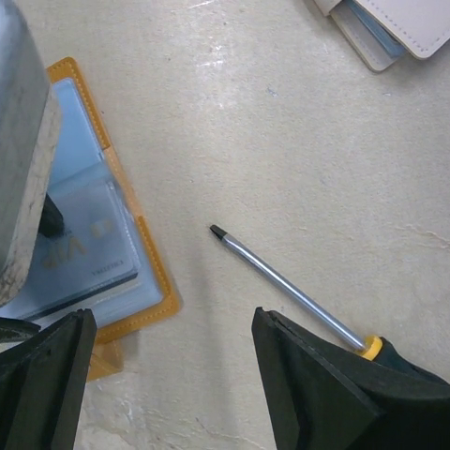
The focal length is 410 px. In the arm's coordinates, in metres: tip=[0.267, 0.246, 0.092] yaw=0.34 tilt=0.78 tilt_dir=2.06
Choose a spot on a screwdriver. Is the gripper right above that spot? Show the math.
Screwdriver: at (371, 347)
Where the gripper would land: (197, 271)
Error right in the picture ≈ 0.088 m
Error up in the picture ≈ -0.033 m
Picture right, in the arm's axes = (cos(yaw), sin(yaw)) = (cos(0.34), sin(0.34)) = (0.943, 0.333)
Picture up, in the arm's axes = (-sin(yaw), cos(yaw)) = (-0.333, 0.943)
Move = error right · picture right + error up · picture up = 0.088 · (0.943, 0.333) + (-0.033) · (-0.333, 0.943) = (0.094, -0.002) m
Goal = tip + move = (0.267, 0.246) + (0.094, -0.002) = (0.361, 0.244) m
Distance to move = √(0.094² + (-0.002)²) = 0.094 m
Lined up (within 0.02 m)? 0.094 ≥ 0.02, so no
